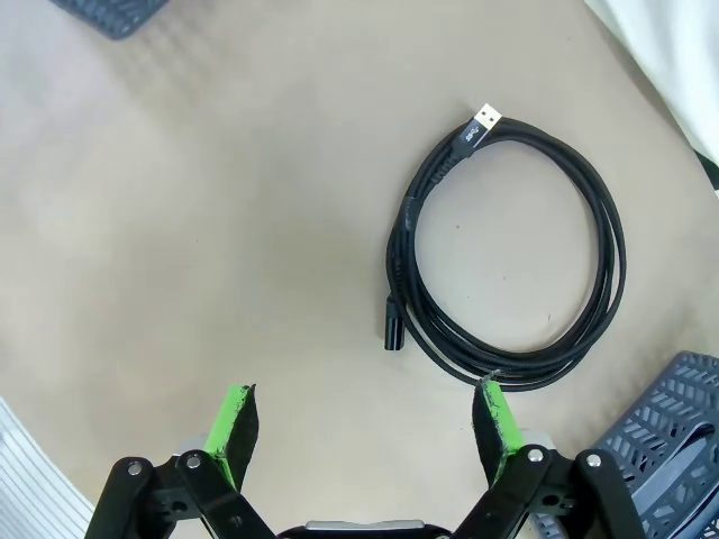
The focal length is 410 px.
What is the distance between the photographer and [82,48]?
229 millimetres

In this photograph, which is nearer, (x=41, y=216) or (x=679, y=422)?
(x=679, y=422)

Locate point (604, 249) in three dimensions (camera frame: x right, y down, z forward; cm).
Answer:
(16.8, -1.9, 24.4)

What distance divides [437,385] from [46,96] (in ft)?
1.223

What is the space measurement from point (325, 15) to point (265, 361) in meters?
0.235

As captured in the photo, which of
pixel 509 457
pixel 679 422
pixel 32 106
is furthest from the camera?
pixel 32 106

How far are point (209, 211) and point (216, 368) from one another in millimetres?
103

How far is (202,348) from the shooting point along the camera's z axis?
0.254 m

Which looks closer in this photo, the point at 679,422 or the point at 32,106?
the point at 679,422

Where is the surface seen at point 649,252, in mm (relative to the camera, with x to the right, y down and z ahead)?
(222, -20, 254)

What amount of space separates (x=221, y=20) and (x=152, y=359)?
24.1 cm

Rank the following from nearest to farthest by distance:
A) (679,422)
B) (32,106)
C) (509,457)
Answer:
(509,457) < (679,422) < (32,106)

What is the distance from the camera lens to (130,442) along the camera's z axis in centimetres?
26.0

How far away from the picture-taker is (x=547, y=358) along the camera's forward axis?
0.247 meters

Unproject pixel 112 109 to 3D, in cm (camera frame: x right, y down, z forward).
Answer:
(-17.6, -12.0, 23.6)

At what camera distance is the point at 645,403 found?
0.836 feet

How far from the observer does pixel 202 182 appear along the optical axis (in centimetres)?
24.3

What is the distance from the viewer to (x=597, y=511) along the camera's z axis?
67mm

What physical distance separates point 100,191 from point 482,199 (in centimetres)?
26.0

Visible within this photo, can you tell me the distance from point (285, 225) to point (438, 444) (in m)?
0.180

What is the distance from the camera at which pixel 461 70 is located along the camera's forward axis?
0.787ft

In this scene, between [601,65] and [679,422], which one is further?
[601,65]

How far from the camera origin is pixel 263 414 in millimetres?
259
